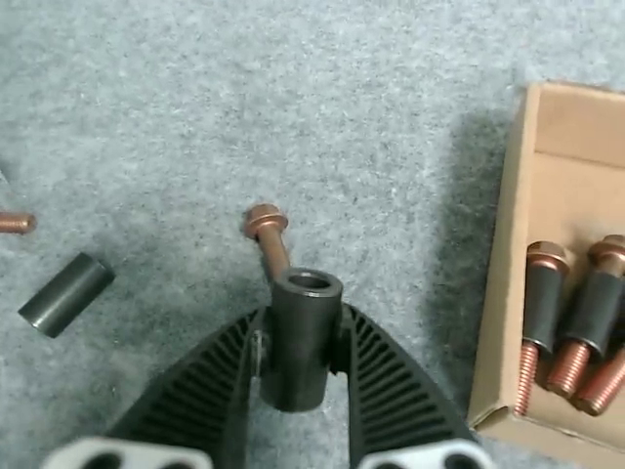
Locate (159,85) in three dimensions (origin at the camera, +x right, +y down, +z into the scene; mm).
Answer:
(-99, -90, 267)

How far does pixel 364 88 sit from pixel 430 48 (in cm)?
5.9

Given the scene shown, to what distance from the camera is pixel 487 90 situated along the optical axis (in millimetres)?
262

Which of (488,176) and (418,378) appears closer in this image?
(418,378)

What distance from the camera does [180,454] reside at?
0.07 meters

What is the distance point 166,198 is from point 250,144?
0.05m

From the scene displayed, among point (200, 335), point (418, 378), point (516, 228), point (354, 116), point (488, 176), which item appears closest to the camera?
point (418, 378)

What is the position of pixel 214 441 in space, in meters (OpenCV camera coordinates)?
(-0.020, 0.037, 0.079)

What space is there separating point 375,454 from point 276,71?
0.24 m

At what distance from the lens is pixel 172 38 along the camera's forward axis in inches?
11.54

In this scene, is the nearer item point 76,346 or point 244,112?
point 76,346

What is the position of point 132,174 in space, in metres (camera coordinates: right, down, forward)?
(-0.099, -0.031, 0.228)

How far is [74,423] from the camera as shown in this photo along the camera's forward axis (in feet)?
0.53

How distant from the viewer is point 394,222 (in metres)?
0.21

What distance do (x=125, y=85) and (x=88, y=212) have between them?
9.5cm

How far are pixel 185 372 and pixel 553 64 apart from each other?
28.3cm

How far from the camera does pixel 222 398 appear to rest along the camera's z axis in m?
0.09

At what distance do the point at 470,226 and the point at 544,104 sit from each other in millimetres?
66

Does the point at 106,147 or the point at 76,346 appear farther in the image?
the point at 106,147

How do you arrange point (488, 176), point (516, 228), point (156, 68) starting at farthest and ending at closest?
point (156, 68) → point (488, 176) → point (516, 228)

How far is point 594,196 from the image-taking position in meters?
0.21

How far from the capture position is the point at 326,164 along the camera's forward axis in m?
0.23

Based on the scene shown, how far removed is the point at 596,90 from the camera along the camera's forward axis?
7.87 inches
